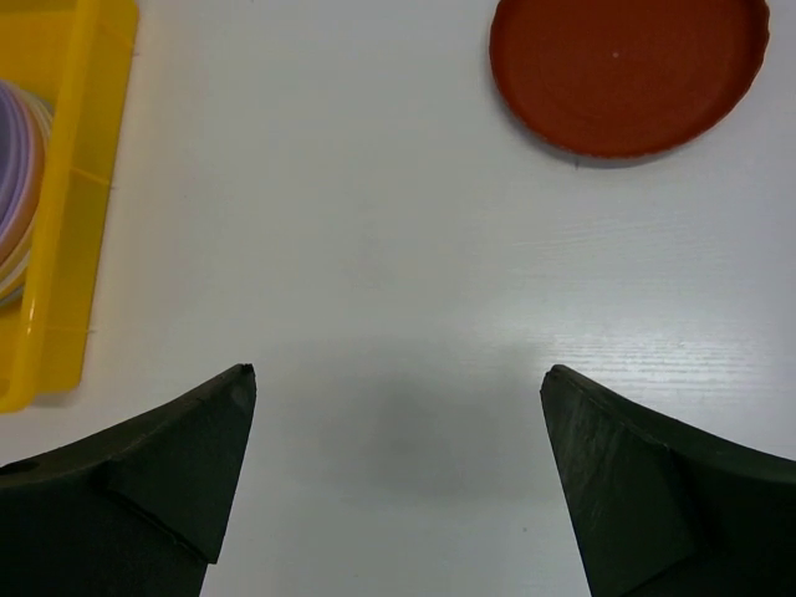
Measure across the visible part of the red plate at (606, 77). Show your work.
Real size ~ 16.3 cm
Edges: (495, 78), (753, 78)
Size in the image = 753 - 495 = 258 px
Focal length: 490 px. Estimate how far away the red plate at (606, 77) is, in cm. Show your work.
Distance from the camera = focal length * real size / size in the image = 490 * 16.3 / 258 = 31.0 cm
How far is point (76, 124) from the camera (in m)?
0.356
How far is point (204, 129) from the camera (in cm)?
39.9
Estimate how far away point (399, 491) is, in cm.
32.7
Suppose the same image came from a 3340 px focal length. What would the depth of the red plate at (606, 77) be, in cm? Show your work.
Distance from the camera = focal length * real size / size in the image = 3340 * 16.3 / 258 = 211.0 cm
